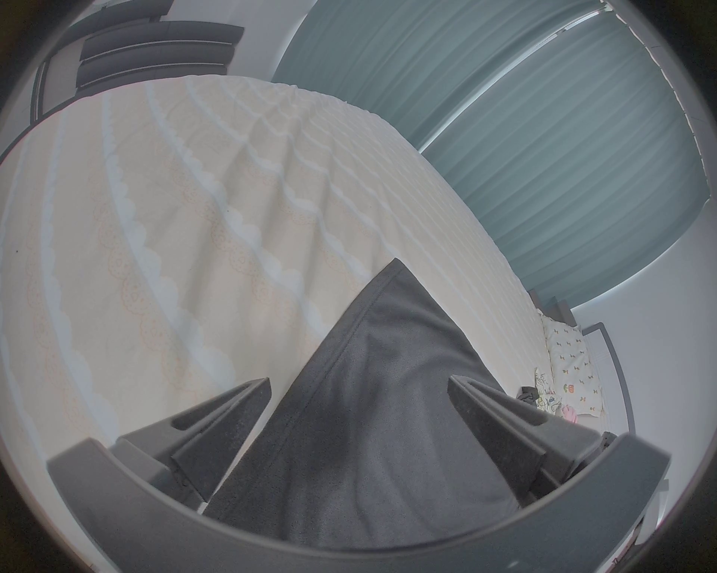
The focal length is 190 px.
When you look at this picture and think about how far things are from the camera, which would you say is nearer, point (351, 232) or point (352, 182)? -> Point (351, 232) is closer.
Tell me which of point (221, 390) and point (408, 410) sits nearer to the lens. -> Looks like point (221, 390).
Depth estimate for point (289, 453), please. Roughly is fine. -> It's roughly 8 cm from the lens.
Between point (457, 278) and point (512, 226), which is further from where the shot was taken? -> Point (512, 226) is more distant.
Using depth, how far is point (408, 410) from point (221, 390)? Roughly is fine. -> It comes to 14 cm.
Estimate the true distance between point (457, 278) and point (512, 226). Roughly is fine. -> Close to 127 cm.
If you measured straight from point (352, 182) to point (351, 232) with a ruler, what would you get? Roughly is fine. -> That's roughly 12 cm.
